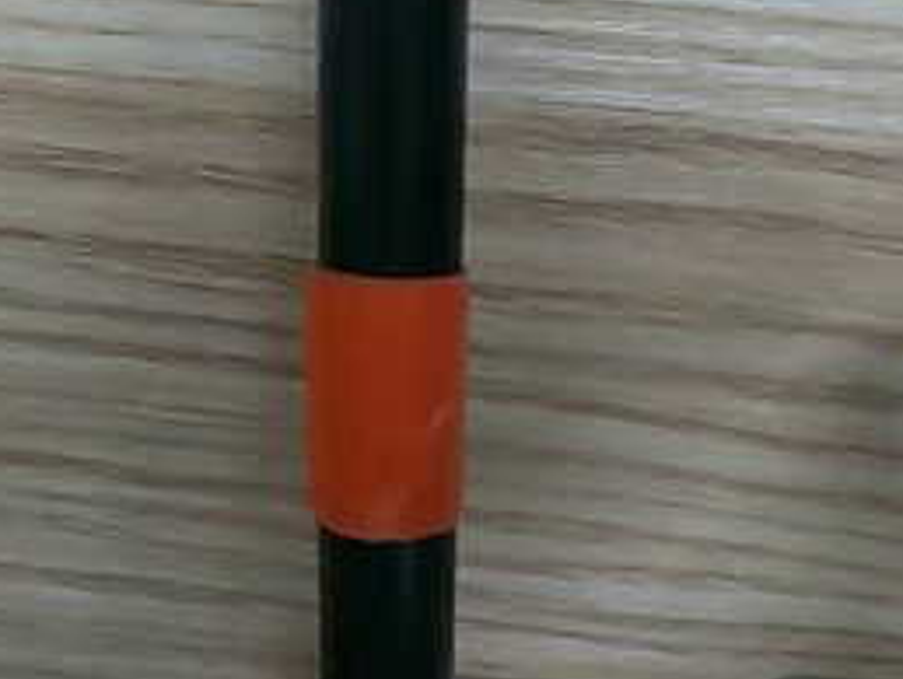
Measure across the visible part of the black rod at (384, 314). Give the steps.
Real span: about 1.2 cm
Edges: (313, 313), (463, 316)
Span in the image = sqrt((463 - 313)^2 + (316 - 313)^2) = 150 px
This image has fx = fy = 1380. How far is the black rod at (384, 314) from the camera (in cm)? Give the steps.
Depth = focal length * real span / span in the image = 1380 * 1.2 / 150 = 11.0 cm
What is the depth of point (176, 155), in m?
0.131
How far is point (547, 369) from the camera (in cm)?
13.8
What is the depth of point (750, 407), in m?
0.140
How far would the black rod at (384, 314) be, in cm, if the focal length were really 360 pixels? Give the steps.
Depth = focal length * real span / span in the image = 360 * 1.2 / 150 = 2.9 cm
